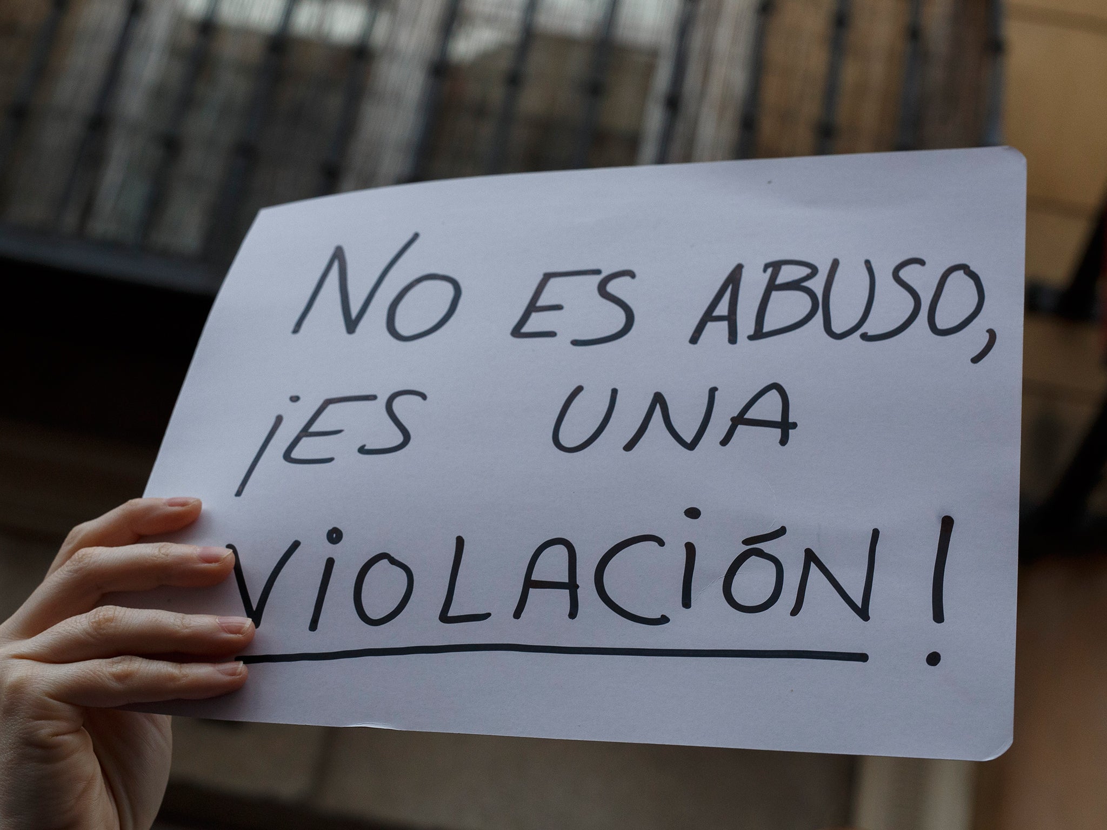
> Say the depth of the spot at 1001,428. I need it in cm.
35.8 cm.
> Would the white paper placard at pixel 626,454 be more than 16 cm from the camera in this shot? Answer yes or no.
Yes.
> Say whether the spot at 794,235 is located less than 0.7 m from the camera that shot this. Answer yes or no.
Yes.
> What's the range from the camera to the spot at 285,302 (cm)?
44.2 cm.
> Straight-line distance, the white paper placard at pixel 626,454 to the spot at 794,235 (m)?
0.099 m.
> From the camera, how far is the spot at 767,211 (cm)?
40.6 cm.
